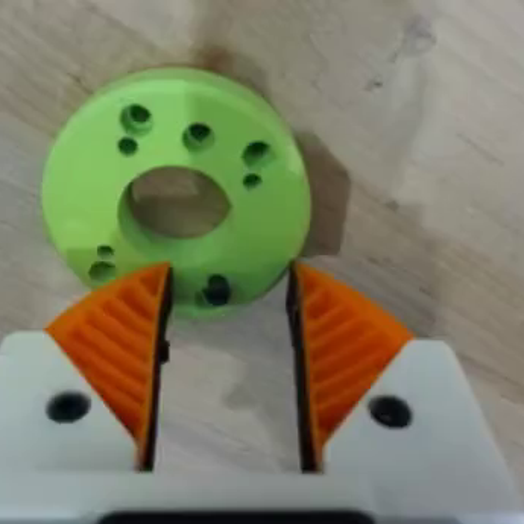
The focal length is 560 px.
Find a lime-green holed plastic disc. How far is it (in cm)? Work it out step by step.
Position in the image: (173, 119)
Edges: (51, 147), (307, 230)
Size in pixels = sqrt((307 - 51)**2 + (230 - 147)**2) = 269 px
Real size ~ 9.1 cm
Distance = focal length * real size / size in pixels = 560 * 9.1 / 269 = 18.9 cm
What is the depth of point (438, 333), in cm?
23.4
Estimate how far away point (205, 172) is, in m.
0.187
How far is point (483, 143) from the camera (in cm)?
18.8
